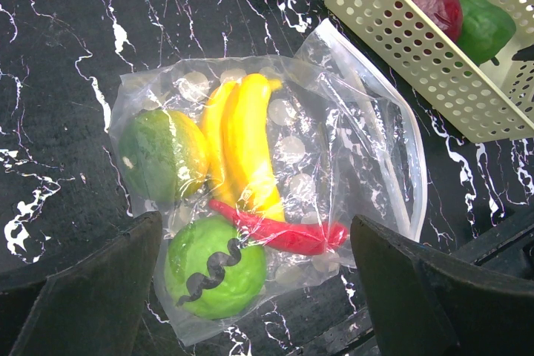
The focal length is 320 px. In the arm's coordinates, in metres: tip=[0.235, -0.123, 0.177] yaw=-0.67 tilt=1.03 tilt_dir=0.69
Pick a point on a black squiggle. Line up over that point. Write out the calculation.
Black squiggle: at (199, 282)
Going straight down, the gripper lands at: (214, 219)
Offset right in the picture ≈ -0.011 m
Offset up in the picture ≈ -0.044 m
Picture right, in the arm's axes = (cos(yaw), sin(yaw)) = (cos(-0.67), sin(-0.67)) = (0.784, -0.621)
Picture up, in the arm's axes = (-sin(yaw), cos(yaw)) = (0.621, 0.784)
Move = offset right * picture right + offset up * picture up = -0.011 * (0.784, -0.621) + (-0.044) * (0.621, 0.784) = (-0.036, -0.028) m
Goal = tip + move = (0.235, -0.123) + (-0.036, -0.028) = (0.199, -0.151) m
Distance to move = sqrt((-0.036)^2 + (-0.028)^2) = 0.046 m
Already lined up (within 0.02 m)? 0.046 >= 0.02, so no
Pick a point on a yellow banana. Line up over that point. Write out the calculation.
Yellow banana: at (245, 139)
Going straight down, the gripper lands at: (214, 219)
Offset right in the picture ≈ 0.024 m
Offset up in the picture ≈ 0.063 m
Picture right, in the arm's axes = (cos(yaw), sin(yaw)) = (cos(-0.67), sin(-0.67)) = (0.784, -0.621)
Picture up, in the arm's axes = (-sin(yaw), cos(yaw)) = (0.621, 0.784)
Move = offset right * picture right + offset up * picture up = 0.024 * (0.784, -0.621) + 0.063 * (0.621, 0.784) = (0.058, 0.034) m
Goal = tip + move = (0.235, -0.123) + (0.058, 0.034) = (0.293, -0.089) m
Distance to move = sqrt(0.058^2 + 0.034^2) = 0.067 m
Already lined up (within 0.02 m)? 0.067 >= 0.02, so no
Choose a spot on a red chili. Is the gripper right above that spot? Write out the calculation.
Red chili: at (301, 239)
Going straight down, the gripper lands at: (214, 219)
Offset right in the picture ≈ 0.073 m
Offset up in the picture ≈ -0.016 m
Picture right, in the arm's axes = (cos(yaw), sin(yaw)) = (cos(-0.67), sin(-0.67)) = (0.784, -0.621)
Picture up, in the arm's axes = (-sin(yaw), cos(yaw)) = (0.621, 0.784)
Move = offset right * picture right + offset up * picture up = 0.073 * (0.784, -0.621) + (-0.016) * (0.621, 0.784) = (0.047, -0.058) m
Goal = tip + move = (0.235, -0.123) + (0.047, -0.058) = (0.282, -0.181) m
Distance to move = sqrt(0.047^2 + (-0.058)^2) = 0.075 m
Lined up (within 0.02 m)? 0.075 >= 0.02, so no
